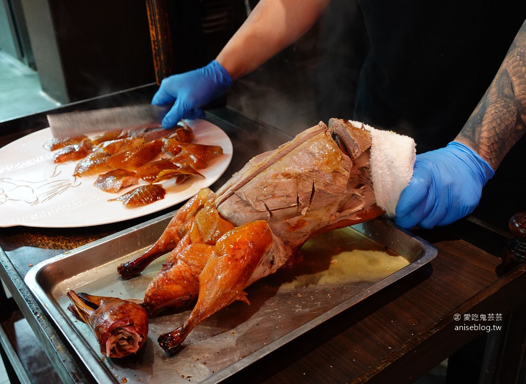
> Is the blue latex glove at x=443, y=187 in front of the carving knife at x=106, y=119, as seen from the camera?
Yes
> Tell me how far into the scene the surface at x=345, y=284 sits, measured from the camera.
Roughly 33.5 in
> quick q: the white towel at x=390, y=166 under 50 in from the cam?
Yes
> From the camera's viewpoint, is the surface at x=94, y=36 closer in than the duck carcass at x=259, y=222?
No
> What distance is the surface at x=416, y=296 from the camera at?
Roughly 32.4 in
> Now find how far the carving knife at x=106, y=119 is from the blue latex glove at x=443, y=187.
Roughly 23.2 in
